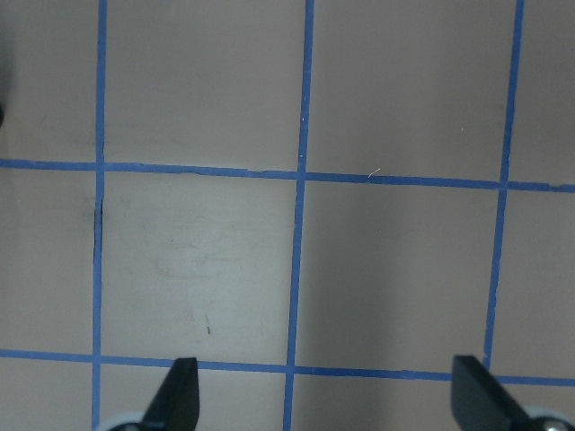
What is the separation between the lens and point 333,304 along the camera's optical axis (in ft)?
1.662

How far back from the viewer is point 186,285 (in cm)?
50.7

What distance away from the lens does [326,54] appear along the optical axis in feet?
1.588

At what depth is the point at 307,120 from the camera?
49.0 centimetres

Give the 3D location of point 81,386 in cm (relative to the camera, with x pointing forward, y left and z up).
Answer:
(51.7, 26.2, -21.5)

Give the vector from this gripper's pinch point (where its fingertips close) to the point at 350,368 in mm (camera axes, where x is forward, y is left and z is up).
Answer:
(352, -61, -131)

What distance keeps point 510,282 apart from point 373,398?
220 millimetres

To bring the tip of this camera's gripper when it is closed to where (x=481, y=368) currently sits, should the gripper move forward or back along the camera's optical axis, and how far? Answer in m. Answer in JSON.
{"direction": "back", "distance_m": 0.027}

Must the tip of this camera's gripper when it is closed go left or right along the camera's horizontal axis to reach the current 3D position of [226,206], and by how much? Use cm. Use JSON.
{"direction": "left", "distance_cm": 8.9}

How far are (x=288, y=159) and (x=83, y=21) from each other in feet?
0.948

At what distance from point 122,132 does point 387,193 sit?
1.061 ft

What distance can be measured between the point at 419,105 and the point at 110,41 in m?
0.368

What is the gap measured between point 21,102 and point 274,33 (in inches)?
12.25

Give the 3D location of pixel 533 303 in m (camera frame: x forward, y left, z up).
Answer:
(0.504, -0.294, -0.109)

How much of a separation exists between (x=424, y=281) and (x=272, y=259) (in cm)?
18.6

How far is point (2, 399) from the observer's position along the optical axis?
0.520m

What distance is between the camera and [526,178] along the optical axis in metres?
0.493

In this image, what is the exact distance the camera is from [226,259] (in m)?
0.504

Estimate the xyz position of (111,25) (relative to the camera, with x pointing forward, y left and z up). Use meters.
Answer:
(0.483, 0.209, 0.221)

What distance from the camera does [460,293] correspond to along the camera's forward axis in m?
0.504

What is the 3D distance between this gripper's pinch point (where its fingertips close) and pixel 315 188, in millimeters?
348

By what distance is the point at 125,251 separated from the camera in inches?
19.84
